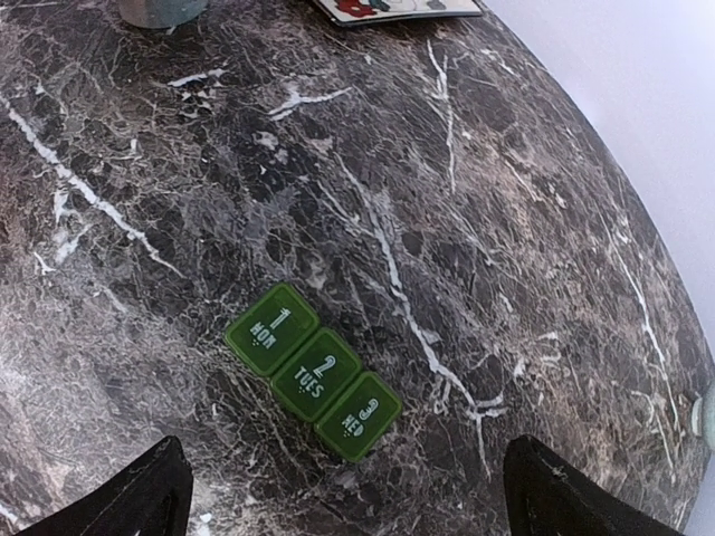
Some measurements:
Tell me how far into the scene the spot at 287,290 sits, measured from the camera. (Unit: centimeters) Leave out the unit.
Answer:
17.7
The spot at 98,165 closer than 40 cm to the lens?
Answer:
yes
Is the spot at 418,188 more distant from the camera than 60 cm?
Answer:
no
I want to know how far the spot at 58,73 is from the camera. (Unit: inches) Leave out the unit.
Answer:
7.4
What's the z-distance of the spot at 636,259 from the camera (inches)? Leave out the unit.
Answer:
13.1
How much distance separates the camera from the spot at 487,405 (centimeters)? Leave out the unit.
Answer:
22.2
